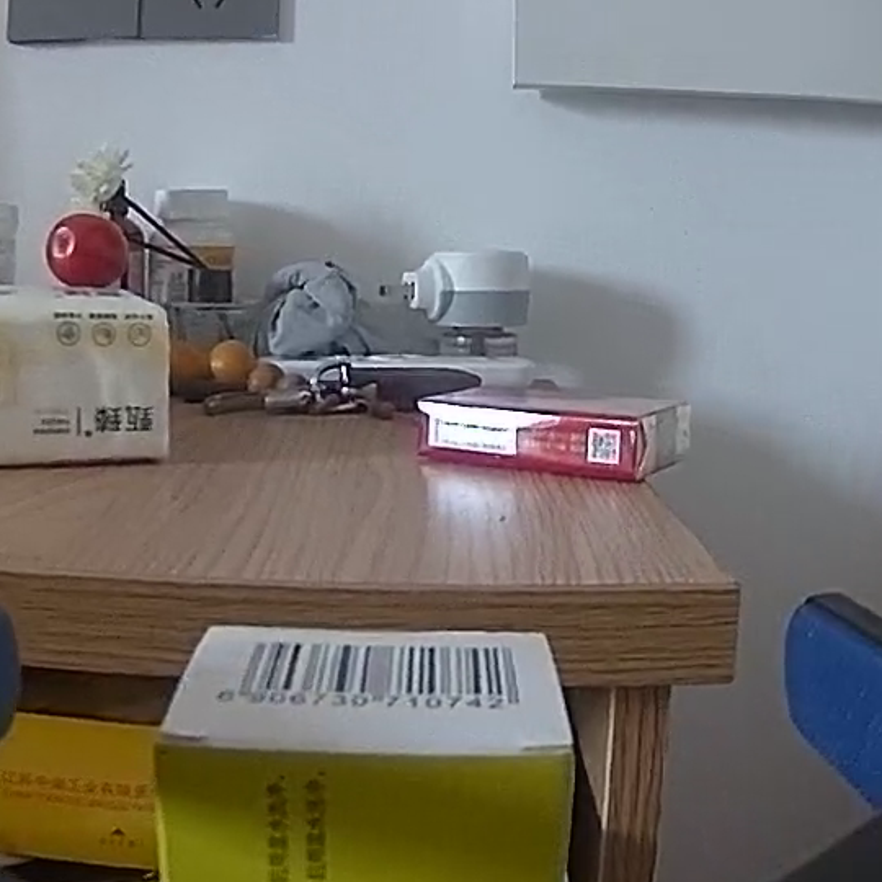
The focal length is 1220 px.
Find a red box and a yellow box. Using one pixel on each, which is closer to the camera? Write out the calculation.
Red box: at (531, 430), depth ≈ 41.8 cm
Yellow box: at (342, 784), depth ≈ 14.2 cm
Depths: 14.2 < 41.8
Answer: yellow box
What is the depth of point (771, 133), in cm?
73.3
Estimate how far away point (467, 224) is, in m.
0.74
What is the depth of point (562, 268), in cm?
74.1
